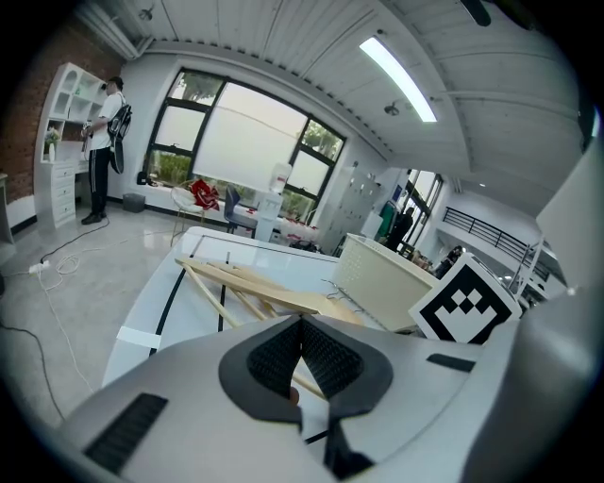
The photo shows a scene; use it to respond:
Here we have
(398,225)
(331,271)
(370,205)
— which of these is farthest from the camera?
(398,225)

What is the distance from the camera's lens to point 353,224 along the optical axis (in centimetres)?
288.8

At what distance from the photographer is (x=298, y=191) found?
294.6 cm

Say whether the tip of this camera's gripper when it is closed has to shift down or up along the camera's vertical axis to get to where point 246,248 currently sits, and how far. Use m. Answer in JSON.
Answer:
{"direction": "up", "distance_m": 0.037}

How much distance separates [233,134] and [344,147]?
225.2 centimetres

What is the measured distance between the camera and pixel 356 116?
85.08 inches

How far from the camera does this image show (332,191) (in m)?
2.785

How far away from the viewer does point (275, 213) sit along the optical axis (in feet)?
7.518

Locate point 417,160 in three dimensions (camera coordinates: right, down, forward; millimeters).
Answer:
(2497, -1779, 2328)

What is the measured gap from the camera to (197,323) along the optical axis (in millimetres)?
151

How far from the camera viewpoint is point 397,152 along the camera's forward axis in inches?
104.87

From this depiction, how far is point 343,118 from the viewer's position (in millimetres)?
2138

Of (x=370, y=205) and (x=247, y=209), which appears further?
(x=370, y=205)

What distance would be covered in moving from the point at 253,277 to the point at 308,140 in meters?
3.108

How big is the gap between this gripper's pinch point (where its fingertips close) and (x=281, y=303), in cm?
13.3

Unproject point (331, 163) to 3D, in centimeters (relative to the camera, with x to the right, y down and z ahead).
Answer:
(65.5, -175.2, 287.4)

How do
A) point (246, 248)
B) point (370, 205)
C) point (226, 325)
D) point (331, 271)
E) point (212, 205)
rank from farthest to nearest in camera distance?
point (370, 205) → point (212, 205) → point (331, 271) → point (246, 248) → point (226, 325)

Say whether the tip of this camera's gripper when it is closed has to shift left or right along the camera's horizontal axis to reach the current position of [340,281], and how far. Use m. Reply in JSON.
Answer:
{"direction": "right", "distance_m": 0.094}

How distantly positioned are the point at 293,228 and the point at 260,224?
2.180 feet

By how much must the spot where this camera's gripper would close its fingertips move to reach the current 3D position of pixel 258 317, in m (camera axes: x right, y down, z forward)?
(-0.076, 0.063, 0.092)

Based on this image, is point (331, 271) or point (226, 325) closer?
point (226, 325)

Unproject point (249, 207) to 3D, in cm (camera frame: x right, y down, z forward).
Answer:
(-105.1, -72.2, 272.2)

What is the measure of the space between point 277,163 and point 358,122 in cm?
191.6

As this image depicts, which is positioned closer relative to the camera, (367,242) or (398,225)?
(367,242)

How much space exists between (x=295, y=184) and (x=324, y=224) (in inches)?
40.40

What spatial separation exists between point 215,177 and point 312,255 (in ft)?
8.695

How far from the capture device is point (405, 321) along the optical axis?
0.801 feet
